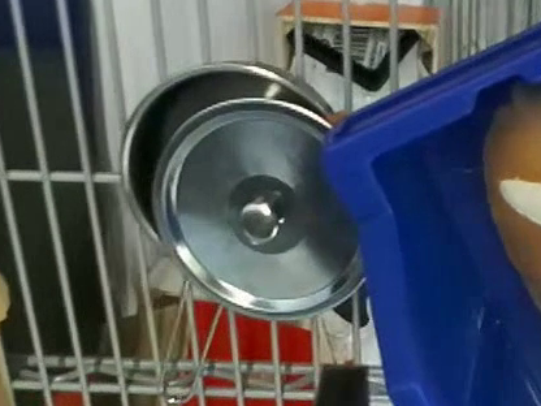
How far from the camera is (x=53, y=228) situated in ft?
1.78

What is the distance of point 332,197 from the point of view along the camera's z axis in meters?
0.46

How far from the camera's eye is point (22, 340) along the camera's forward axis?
0.59 meters

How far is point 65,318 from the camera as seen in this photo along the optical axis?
22.82 inches

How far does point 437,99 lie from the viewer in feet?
1.12

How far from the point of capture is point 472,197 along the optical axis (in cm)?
41.0

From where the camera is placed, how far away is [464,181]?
408 millimetres

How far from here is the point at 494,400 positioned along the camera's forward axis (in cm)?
38.8

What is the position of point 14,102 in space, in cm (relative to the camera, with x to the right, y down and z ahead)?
(-12.7, -5.0, 53.3)

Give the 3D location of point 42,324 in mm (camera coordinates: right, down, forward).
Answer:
(-128, 72, 583)

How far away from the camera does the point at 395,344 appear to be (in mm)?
331
